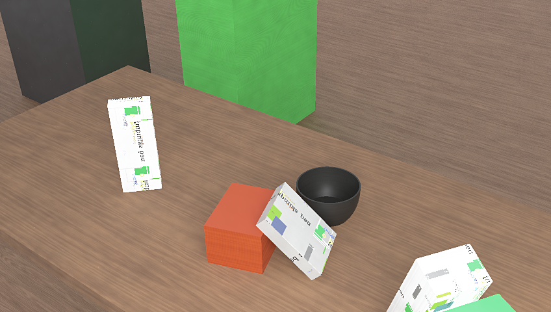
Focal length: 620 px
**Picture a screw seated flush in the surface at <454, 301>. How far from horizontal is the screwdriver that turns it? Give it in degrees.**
20

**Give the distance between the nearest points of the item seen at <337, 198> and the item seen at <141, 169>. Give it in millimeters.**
249

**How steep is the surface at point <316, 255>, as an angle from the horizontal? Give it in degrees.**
45

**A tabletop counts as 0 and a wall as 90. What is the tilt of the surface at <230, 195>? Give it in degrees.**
0

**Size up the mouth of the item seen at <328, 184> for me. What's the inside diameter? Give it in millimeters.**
101

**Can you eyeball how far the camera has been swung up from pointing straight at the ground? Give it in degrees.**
57

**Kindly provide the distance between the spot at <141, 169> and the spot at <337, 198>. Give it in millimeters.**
346

